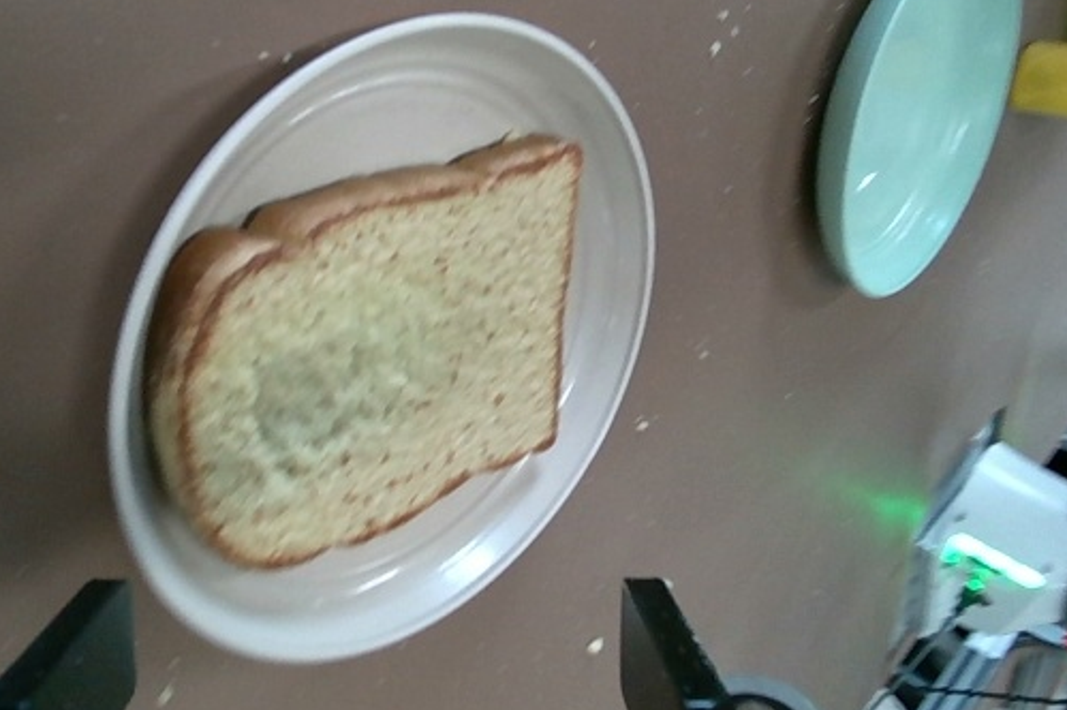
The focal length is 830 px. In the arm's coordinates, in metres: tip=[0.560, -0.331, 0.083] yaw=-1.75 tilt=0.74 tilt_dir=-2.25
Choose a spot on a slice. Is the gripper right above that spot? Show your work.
Slice: pixel (356, 349)
Spot straight below the gripper: (224, 443)
Gap right in the image: about 0.044 m
Gap up in the image: about 0.010 m
Image right, in the arm's axes = (cos(yaw), sin(yaw)) = (cos(-1.75), sin(-1.75)) = (-0.178, -0.984)
Image up, in the arm's axes = (-sin(yaw), cos(yaw)) = (0.984, -0.178)
Move = gap right * image right + gap up * image up = 0.044 * (-0.178, -0.984) + 0.010 * (0.984, -0.178) = (0.002, -0.045) m
Goal = tip + move = (0.560, -0.331) + (0.002, -0.045) = (0.562, -0.376) m
Length of the move = sqrt(0.002^2 + (-0.045)^2) = 0.045 m
Lined up (within 0.02 m)? 0.045 >= 0.02, so no
